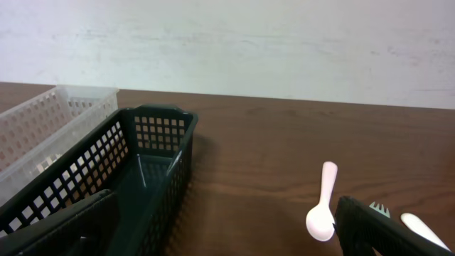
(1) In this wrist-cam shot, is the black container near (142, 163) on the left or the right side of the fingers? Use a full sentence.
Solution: To line up with the black container near (142, 163), the gripper must shift left.
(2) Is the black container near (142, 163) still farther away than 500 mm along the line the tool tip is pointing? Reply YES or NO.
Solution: NO
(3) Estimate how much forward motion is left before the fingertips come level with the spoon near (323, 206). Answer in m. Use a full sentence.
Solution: The approach-axis offset between the TCP and the spoon near (323, 206) is 0.163 m.
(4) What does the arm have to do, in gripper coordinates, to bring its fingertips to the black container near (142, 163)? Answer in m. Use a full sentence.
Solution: In the gripper frame, the offset from the fingertips to the black container near (142, 163) is 0.135 m to the left, 0.136 m down and 0.239 m forward.
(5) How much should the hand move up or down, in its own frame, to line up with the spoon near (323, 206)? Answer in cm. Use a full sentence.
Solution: The up/down offset of the spoon near (323, 206) from the tool axis, in the end effector's frame, is 15.2 cm down.
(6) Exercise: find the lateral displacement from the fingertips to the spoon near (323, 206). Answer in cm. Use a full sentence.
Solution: The off-center distance of the spoon near (323, 206) from the gripper centerline is 13.0 cm to the right.
